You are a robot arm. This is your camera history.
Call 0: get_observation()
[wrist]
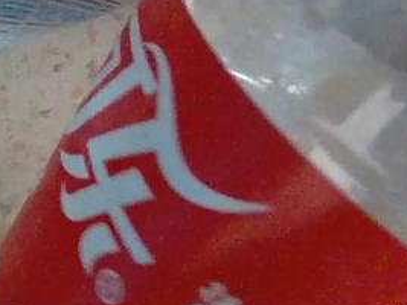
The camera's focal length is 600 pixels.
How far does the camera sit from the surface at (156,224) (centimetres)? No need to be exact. 6 cm.
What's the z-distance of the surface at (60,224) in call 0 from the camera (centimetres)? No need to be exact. 6 cm.
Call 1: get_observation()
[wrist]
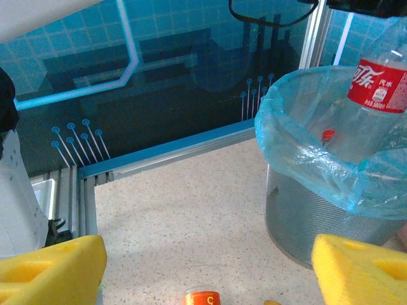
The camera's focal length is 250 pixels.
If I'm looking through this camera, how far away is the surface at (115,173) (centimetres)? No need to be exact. 69 cm.
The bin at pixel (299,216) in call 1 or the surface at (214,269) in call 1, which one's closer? The bin at pixel (299,216) in call 1.
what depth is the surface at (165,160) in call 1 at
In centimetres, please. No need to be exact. 70 cm.
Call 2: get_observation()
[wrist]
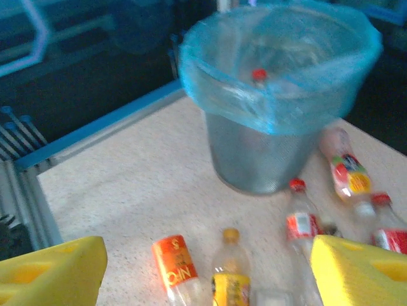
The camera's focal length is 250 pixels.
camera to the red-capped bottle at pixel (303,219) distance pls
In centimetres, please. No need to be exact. 43 cm.
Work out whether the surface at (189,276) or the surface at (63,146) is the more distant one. The surface at (63,146).
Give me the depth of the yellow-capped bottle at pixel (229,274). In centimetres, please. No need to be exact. 38 cm.
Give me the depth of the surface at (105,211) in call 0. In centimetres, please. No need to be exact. 6 cm.
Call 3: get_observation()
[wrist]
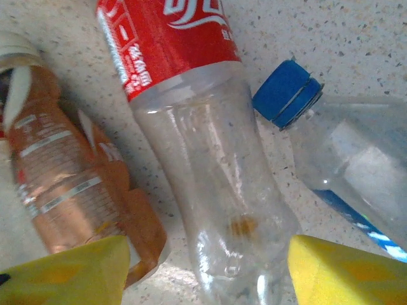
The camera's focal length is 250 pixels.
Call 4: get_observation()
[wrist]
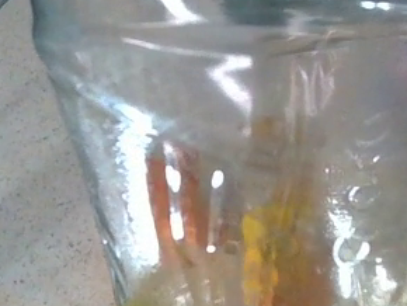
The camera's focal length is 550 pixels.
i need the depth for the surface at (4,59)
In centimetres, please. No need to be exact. 63 cm.
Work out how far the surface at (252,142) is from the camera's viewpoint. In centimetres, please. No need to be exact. 7 cm.
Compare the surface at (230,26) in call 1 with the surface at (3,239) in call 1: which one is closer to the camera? The surface at (3,239) in call 1.
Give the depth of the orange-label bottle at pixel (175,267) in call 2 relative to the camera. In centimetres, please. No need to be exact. 39 cm.
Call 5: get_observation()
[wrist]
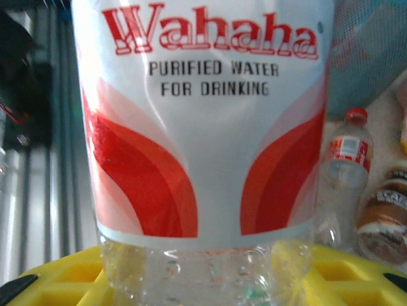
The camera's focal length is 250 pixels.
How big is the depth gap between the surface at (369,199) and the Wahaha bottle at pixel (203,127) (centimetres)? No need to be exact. 28 cm.
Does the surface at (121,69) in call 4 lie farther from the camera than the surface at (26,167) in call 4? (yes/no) No.
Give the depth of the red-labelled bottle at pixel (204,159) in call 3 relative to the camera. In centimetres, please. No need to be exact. 12 cm.
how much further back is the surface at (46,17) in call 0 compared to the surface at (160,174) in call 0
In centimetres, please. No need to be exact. 7 cm.
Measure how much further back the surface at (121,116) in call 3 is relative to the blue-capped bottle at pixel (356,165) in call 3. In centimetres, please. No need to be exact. 6 cm.
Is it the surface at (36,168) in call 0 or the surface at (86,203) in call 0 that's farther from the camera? The surface at (36,168) in call 0.
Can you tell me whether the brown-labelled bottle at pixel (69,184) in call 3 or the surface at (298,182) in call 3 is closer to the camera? The brown-labelled bottle at pixel (69,184) in call 3.
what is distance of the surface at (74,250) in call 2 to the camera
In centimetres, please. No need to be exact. 8 cm.
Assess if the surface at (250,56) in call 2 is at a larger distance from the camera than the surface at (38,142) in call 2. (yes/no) No.
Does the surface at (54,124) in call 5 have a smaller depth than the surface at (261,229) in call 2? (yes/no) Yes.
